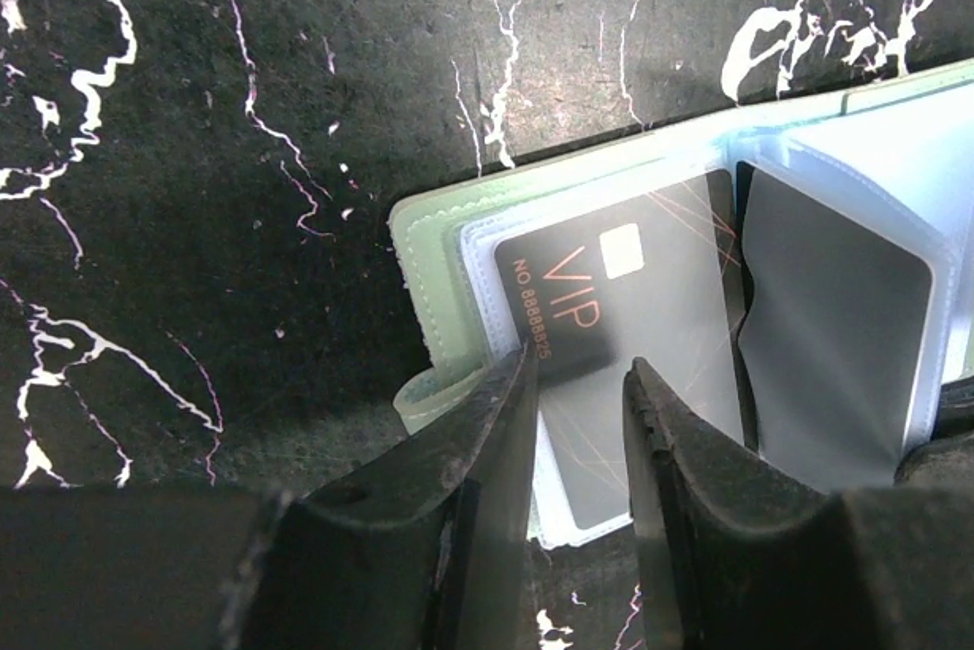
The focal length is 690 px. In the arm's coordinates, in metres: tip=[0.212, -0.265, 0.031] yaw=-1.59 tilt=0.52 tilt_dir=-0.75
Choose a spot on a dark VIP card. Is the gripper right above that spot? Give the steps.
Dark VIP card: at (624, 276)
Spot straight below the gripper: (565, 349)
Gap right in the picture ≈ 0.015 m
Gap up in the picture ≈ 0.015 m
Picture right, in the arm's axes = (cos(yaw), sin(yaw)) = (cos(-1.59), sin(-1.59)) = (-0.019, -1.000)
Picture up, in the arm's axes = (-sin(yaw), cos(yaw)) = (1.000, -0.019)
Move = gap right × picture right + gap up × picture up = 0.015 × (-0.019, -1.000) + 0.015 × (1.000, -0.019) = (0.015, -0.015) m
Goal = tip + move = (0.212, -0.265) + (0.015, -0.015) = (0.227, -0.280) m
Length of the move = √(0.015² + (-0.015)²) = 0.021 m
Lined up (within 0.02 m)? 0.021 ≥ 0.02, so no
